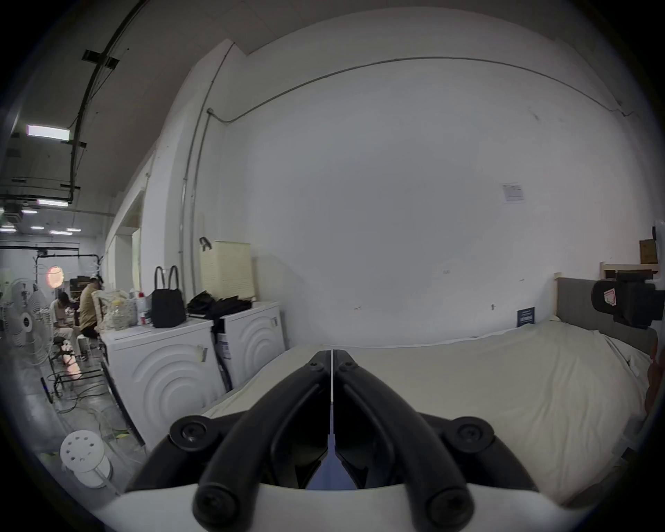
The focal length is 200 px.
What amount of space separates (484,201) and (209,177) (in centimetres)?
266.7

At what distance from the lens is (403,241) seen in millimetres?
1288

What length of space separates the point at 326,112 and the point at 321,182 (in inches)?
30.65

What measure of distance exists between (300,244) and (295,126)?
1209 mm

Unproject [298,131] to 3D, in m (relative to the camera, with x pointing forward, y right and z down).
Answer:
(1.589, -0.329, -1.303)

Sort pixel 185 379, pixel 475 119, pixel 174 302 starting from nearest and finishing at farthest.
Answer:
1. pixel 185 379
2. pixel 174 302
3. pixel 475 119

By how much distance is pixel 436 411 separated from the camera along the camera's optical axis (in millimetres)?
505

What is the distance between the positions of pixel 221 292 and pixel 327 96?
6.698 feet

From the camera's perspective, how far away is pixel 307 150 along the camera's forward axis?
1.552 meters

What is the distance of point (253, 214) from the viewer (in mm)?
1778

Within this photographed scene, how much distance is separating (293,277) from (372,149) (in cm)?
122.8

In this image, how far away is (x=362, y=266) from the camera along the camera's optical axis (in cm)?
139.7

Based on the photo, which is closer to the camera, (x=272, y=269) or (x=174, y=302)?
(x=174, y=302)

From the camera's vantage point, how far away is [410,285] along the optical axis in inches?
50.19

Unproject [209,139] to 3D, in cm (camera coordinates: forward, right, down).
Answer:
(176.5, -151.1, -156.6)

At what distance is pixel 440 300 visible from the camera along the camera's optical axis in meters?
1.196

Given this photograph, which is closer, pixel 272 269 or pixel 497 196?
pixel 497 196

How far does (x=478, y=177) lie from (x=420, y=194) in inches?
18.95

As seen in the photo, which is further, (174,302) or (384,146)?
(384,146)

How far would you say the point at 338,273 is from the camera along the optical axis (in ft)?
4.805

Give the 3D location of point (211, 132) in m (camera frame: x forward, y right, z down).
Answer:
(1.774, -1.523, -1.683)

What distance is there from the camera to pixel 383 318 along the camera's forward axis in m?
1.342

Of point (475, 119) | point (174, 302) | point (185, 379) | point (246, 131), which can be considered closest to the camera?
point (185, 379)
